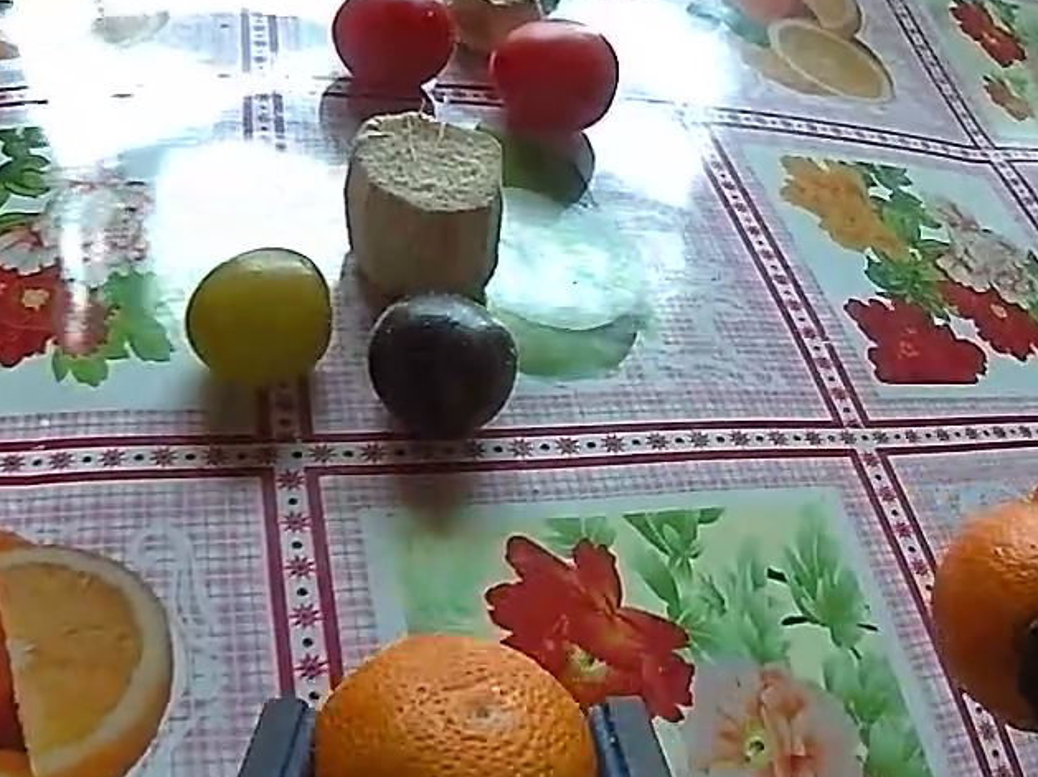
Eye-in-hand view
If a caption for this image read 'the yellow plum at (256, 317) is on the right, the cut sugarcane stub is on the left', would the caption contain an error?
Yes.
If the yellow plum at (256, 317) and the cut sugarcane stub traded places in a tray, with the cut sugarcane stub moving to where the yellow plum at (256, 317) is, which way in the image would the cut sugarcane stub move, left or right?
Left.
